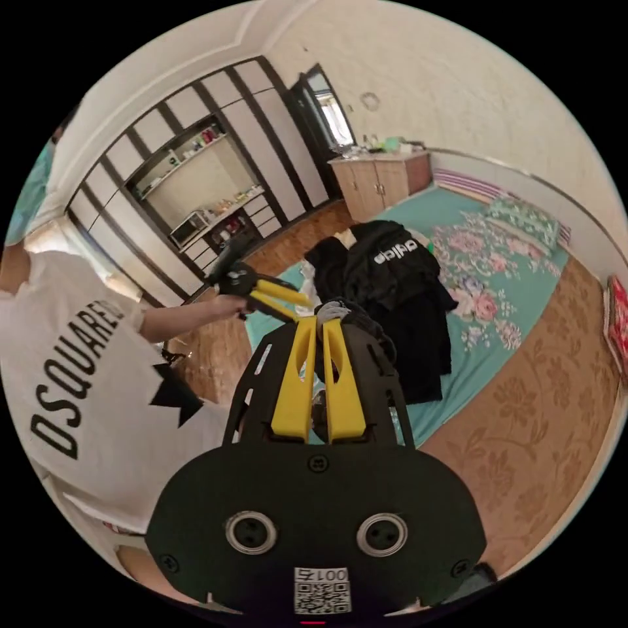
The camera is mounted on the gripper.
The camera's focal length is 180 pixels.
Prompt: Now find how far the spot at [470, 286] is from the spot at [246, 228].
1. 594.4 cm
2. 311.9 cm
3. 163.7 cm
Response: 2

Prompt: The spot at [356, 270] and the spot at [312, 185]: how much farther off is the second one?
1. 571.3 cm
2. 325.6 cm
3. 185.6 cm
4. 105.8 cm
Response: 3

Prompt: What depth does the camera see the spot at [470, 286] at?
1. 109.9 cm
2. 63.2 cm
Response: 2

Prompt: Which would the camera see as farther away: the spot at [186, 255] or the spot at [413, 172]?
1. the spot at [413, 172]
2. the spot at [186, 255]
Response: 2

